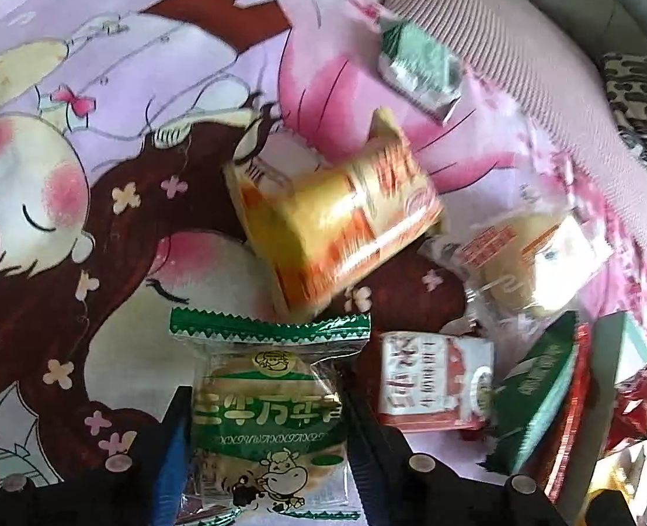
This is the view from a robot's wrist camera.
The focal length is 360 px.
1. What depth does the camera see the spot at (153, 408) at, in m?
0.115m or so.
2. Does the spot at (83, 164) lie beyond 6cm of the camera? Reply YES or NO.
YES
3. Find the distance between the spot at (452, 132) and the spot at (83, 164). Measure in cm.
approx 21.7cm
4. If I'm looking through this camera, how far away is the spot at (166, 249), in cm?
Its depth is about 13.5cm.
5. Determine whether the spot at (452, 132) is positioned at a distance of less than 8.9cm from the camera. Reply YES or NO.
NO
